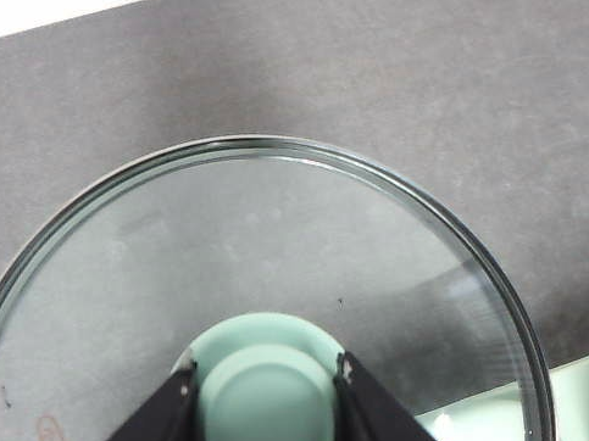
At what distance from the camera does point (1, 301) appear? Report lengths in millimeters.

143 millimeters or so.

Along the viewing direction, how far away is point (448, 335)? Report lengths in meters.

Estimated at 0.385 meters.

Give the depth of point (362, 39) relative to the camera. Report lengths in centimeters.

Its depth is about 46.8 centimeters.

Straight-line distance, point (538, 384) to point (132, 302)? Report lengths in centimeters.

About 27.6 centimeters.

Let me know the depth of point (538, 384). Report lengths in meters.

It's about 0.153 meters away.

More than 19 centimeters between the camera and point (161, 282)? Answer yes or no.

Yes

